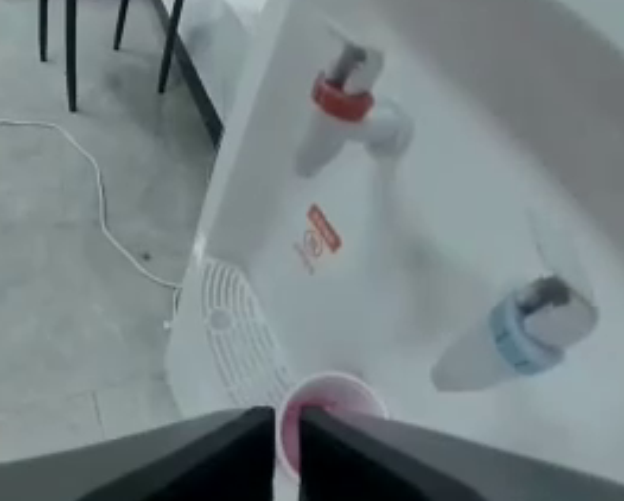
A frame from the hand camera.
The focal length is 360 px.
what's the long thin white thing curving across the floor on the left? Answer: it looks like a cable or power cord.
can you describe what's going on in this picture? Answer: a gripper is holding a cup down by the front of a white water dispenser, which has one tap with a red ring and another with a blue ring. off to the left there's a grey floor with a white cord and some thin dark furniture legs.
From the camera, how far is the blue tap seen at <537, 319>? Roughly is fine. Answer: 0.08 m
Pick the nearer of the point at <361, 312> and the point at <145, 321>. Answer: The point at <361, 312>
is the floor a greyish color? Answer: yes, the floor is grey.
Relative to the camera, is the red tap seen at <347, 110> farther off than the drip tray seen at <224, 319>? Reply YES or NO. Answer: NO
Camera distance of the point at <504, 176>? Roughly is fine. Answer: 0.13 m
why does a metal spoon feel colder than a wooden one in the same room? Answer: metal conducts heat away from your hand faster than wood does, so it feels colder even at the same temperature.
